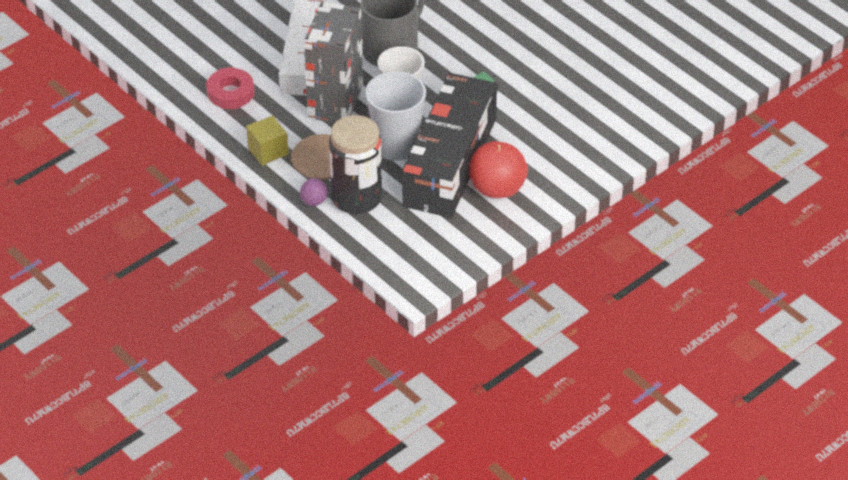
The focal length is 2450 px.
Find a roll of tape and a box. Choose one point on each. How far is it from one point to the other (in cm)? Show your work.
Roll of tape: pixel (230, 80), depth ~ 367.6 cm
Box: pixel (449, 145), depth ~ 348.7 cm
Gap in the image plane ~ 34.4 cm
Depth gap = 367.6 - 348.7 = 18.9 cm
Straight-line distance = sqrt(gap in the image plane**2 + depth gap**2) = sqrt(34.4**2 + 18.9**2) = 39.3 cm
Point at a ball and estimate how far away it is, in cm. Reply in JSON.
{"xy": [313, 192], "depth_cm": 348.1}
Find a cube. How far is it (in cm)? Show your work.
Position in the image: (267, 140)
Opposite edges: (259, 120), (275, 159)
Apparent size = sqrt((275 - 259)**2 + (159 - 120)**2) = 42 px
True size ~ 6.1 cm
Distance from the camera = focal length * true size / apparent size = 2450 * 6.1 / 42 = 355.8 cm
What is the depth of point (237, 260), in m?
4.63
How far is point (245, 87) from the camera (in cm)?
365.3
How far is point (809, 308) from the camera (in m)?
4.54
